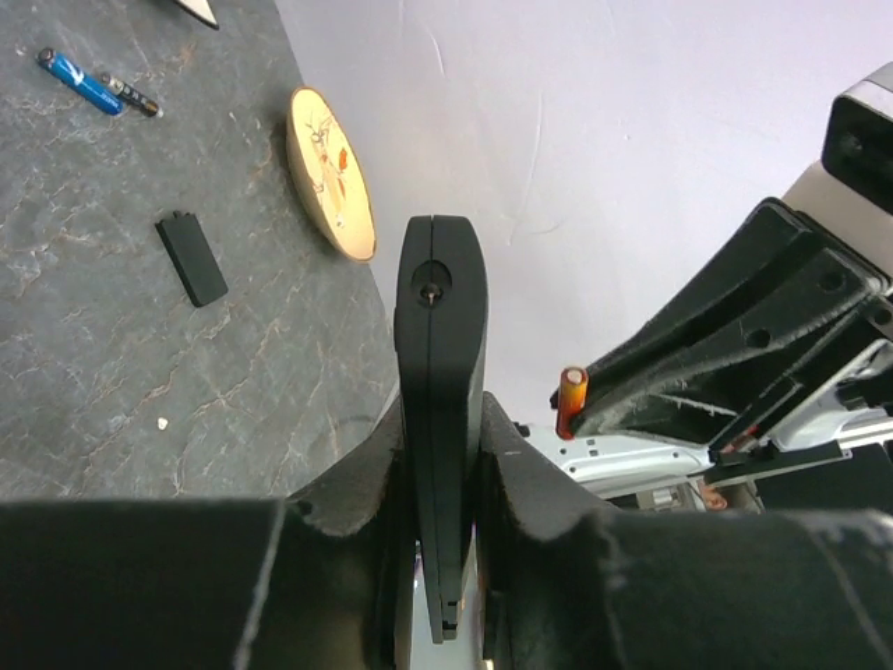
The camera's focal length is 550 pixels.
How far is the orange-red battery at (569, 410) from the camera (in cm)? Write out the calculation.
True size ≈ 3.0 cm
Endpoints: (566, 439), (576, 367)
Size in the image = √((576 − 566)² + (439 − 367)²) = 73 px
Distance from the camera = focal length × true size / size in the image = 550 × 3.0 / 73 = 22.6 cm
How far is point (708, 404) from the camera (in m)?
0.23
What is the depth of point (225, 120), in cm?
44.3
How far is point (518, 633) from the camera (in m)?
0.06
